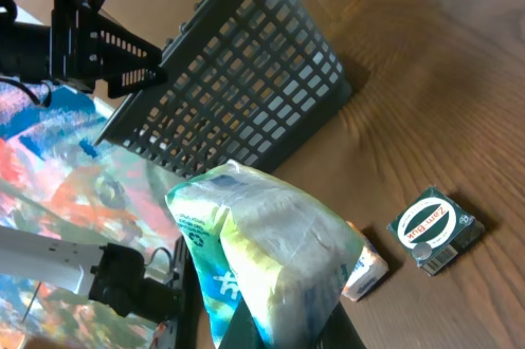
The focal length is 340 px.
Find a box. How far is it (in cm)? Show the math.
Pixel: (434, 228)
Edges: (412, 205), (458, 254)
Apparent size = √((458 - 412)² + (254 - 205)²) = 67 px
Actual size ≈ 6.2 cm
Distance from the camera = focal length · actual size / apparent size = 340 · 6.2 / 67 = 31.5 cm
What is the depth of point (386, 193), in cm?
41.7
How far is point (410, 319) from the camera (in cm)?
30.6
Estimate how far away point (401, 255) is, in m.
0.35
